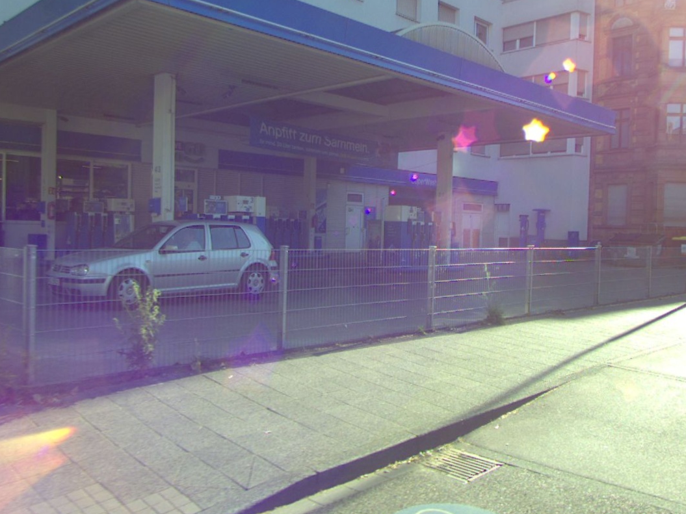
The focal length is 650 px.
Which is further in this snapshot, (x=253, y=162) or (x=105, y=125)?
(x=253, y=162)

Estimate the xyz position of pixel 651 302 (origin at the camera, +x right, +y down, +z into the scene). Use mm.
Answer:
(5726, 811, 12315)

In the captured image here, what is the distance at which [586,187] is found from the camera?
33627 mm

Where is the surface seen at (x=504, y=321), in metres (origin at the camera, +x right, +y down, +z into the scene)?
(2.24, 0.87, 9.08)

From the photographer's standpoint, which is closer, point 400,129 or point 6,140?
point 6,140

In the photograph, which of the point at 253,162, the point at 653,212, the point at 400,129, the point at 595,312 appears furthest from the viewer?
the point at 653,212

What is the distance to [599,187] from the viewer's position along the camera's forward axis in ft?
111

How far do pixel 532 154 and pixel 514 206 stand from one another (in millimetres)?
2873

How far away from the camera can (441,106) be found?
56.2 ft

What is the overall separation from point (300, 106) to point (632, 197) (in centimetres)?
2088

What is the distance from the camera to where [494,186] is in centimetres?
3580

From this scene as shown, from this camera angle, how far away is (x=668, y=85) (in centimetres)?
3076

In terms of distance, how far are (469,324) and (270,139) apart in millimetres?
8127

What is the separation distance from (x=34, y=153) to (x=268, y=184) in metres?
8.80

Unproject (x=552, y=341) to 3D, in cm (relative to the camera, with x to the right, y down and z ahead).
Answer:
(249, 97, 786)

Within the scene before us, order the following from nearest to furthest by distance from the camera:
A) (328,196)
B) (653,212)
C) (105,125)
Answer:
(105,125) < (328,196) < (653,212)

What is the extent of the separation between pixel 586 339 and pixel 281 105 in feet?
41.4

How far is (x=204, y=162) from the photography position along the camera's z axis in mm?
22237

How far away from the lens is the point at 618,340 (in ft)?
27.1

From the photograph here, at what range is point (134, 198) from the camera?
64.1 feet

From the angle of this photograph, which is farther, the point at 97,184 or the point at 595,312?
the point at 97,184

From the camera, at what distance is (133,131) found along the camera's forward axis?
20.3 metres

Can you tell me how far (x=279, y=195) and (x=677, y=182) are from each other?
19.4m
